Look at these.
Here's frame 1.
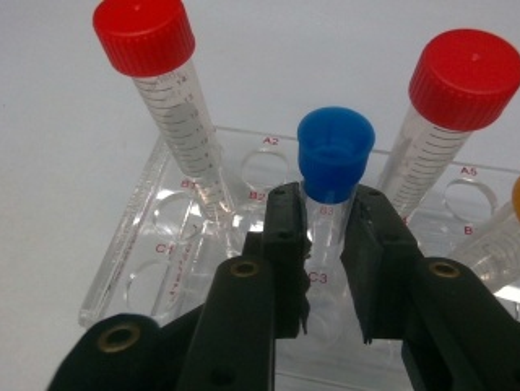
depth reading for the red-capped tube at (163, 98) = 9.4 centimeters
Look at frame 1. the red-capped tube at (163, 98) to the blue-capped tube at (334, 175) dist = 5.4 centimeters
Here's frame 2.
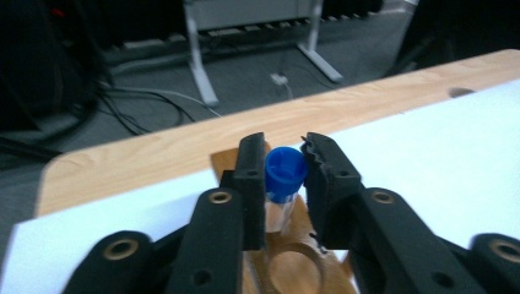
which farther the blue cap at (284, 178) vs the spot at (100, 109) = the spot at (100, 109)
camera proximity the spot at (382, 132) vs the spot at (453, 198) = the spot at (453, 198)
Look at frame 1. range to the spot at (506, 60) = 6.7 centimeters
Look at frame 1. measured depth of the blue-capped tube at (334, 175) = 6.3 centimeters
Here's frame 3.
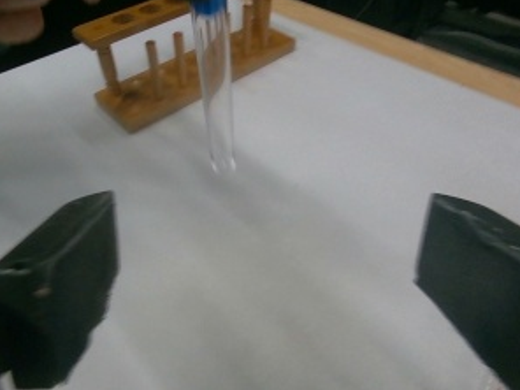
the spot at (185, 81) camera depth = 39.1 centimeters
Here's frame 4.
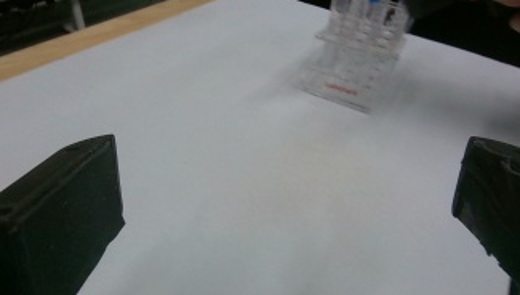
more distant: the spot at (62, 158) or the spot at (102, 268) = the spot at (102, 268)
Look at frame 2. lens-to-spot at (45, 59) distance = 101.2 centimeters
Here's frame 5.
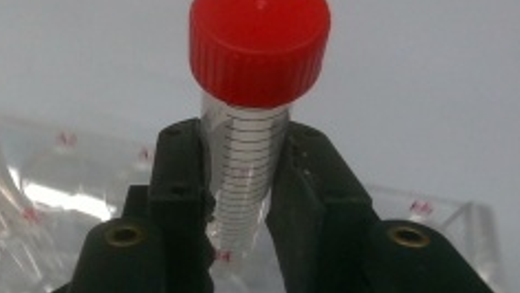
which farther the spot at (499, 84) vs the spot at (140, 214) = the spot at (499, 84)
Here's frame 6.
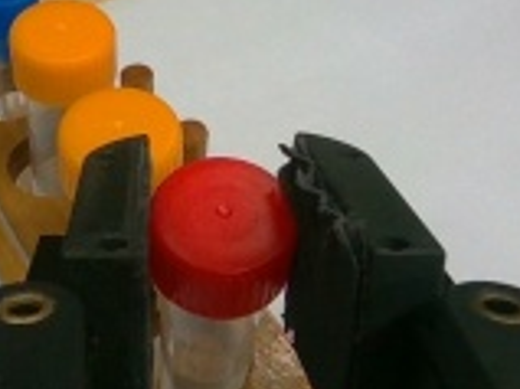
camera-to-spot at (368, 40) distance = 34.4 centimeters
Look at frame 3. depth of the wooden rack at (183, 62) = 37.7 centimeters
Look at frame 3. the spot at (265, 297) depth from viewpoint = 25.6 centimeters
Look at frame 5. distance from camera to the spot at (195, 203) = 7.3 centimeters
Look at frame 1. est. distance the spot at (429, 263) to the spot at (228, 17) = 26.8 centimeters
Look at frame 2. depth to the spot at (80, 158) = 28.9 centimeters
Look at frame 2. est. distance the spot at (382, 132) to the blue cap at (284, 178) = 24.9 centimeters
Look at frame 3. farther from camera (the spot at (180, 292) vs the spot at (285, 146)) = the spot at (285, 146)
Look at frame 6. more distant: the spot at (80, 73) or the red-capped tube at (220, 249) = the spot at (80, 73)
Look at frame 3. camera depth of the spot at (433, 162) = 34.9 centimeters
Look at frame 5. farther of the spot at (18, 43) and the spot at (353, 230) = the spot at (18, 43)
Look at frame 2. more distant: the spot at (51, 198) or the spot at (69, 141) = the spot at (69, 141)
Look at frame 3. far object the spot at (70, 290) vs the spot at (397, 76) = the spot at (397, 76)
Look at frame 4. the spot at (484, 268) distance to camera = 25.4 centimeters
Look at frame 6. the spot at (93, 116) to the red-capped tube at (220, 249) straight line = 3.0 centimeters
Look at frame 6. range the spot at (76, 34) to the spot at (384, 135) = 19.0 centimeters
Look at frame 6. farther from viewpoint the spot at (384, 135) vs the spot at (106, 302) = the spot at (384, 135)
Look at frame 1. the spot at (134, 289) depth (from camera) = 18.0 centimeters
